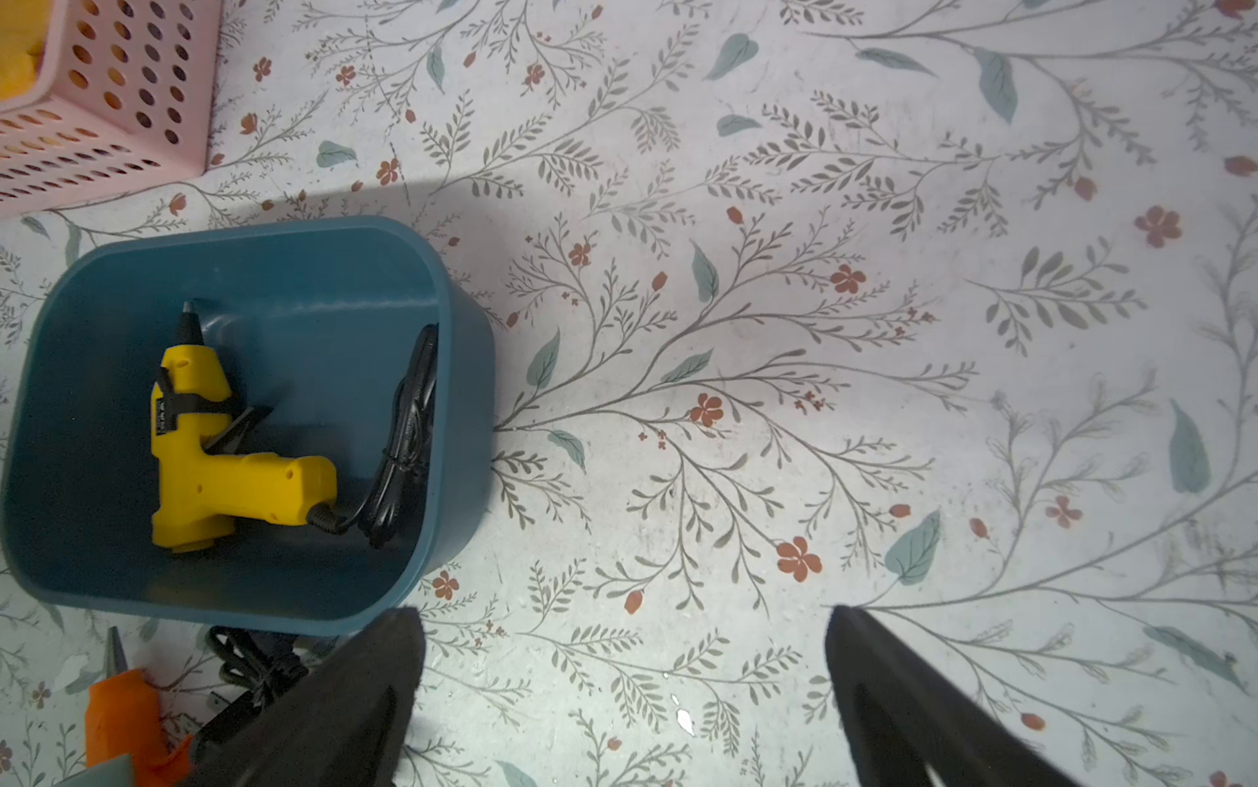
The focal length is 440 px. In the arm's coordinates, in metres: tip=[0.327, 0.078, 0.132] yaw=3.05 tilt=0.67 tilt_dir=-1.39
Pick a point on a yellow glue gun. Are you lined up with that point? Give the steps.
Yellow glue gun: pixel (216, 487)
Where the gripper would land if lowered vertically: (679, 543)
Error right in the picture ≈ -0.241 m
Error up in the picture ≈ 0.022 m
Picture right, in the arm's axes = (cos(yaw), sin(yaw)) = (cos(3.05), sin(3.05)) = (-0.996, 0.091)
Picture up, in the arm's axes = (-sin(yaw), cos(yaw)) = (-0.091, -0.996)
Move = error right · picture right + error up · picture up = -0.241 · (-0.996, 0.091) + 0.022 · (-0.091, -0.996) = (0.238, -0.044) m
Goal = tip + move = (0.327, 0.078) + (0.238, -0.044) = (0.565, 0.034) m
Distance to move = √(0.238² + (-0.044)²) = 0.242 m
Lined up (within 0.02 m)? 0.242 ≥ 0.02, so no
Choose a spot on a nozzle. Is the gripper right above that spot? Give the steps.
Nozzle: pixel (190, 323)
Where the gripper would land if lowered vertically: (679, 543)
Error right in the picture ≈ -0.289 m
Error up in the picture ≈ 0.111 m
Picture right, in the arm's axes = (cos(yaw), sin(yaw)) = (cos(3.05), sin(3.05)) = (-0.996, 0.091)
Picture up, in the arm's axes = (-sin(yaw), cos(yaw)) = (-0.091, -0.996)
Move = error right · picture right + error up · picture up = -0.289 · (-0.996, 0.091) + 0.111 · (-0.091, -0.996) = (0.278, -0.137) m
Goal = tip + move = (0.327, 0.078) + (0.278, -0.137) = (0.605, -0.059) m
Distance to move = √(0.278² + (-0.137)²) = 0.310 m
Lined up (within 0.02 m)? 0.310 ≥ 0.02, so no
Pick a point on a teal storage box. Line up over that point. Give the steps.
Teal storage box: pixel (316, 299)
Where the gripper would land if lowered vertically: (679, 543)
Error right in the picture ≈ -0.223 m
Error up in the picture ≈ 0.128 m
Picture right, in the arm's axes = (cos(yaw), sin(yaw)) = (cos(3.05), sin(3.05)) = (-0.996, 0.091)
Picture up, in the arm's axes = (-sin(yaw), cos(yaw)) = (-0.091, -0.996)
Move = error right · picture right + error up · picture up = -0.223 · (-0.996, 0.091) + 0.128 · (-0.091, -0.996) = (0.210, -0.148) m
Goal = tip + move = (0.327, 0.078) + (0.210, -0.148) = (0.537, -0.070) m
Distance to move = √(0.210² + (-0.148)²) = 0.257 m
Lined up before moving (within 0.02 m)? 0.257 ≥ 0.02, so no
